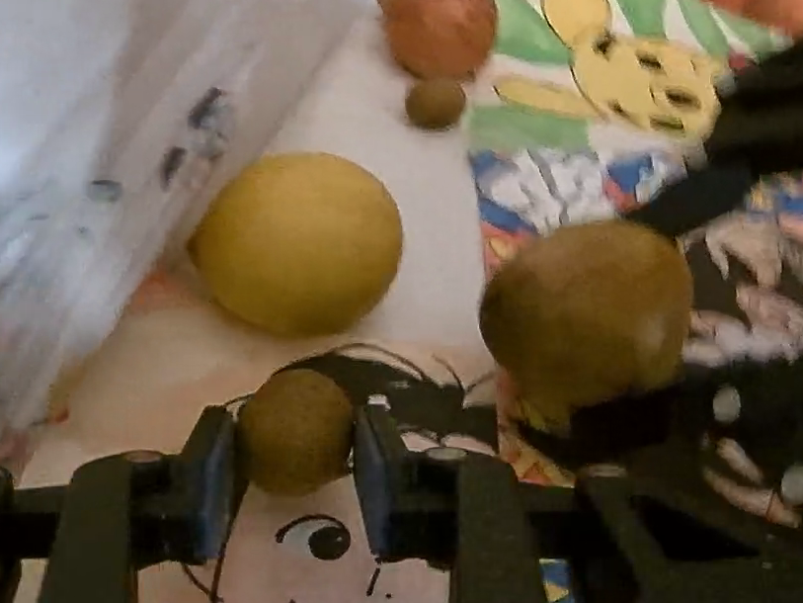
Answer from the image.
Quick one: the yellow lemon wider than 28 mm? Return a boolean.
true

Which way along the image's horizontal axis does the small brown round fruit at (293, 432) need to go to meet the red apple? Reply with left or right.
right

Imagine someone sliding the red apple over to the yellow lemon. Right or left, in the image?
left

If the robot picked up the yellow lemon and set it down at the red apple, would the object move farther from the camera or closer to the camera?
farther

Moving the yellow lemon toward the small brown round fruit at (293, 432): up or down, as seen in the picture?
down

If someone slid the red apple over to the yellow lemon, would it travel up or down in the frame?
down

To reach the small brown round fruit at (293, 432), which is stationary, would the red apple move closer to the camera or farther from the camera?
closer

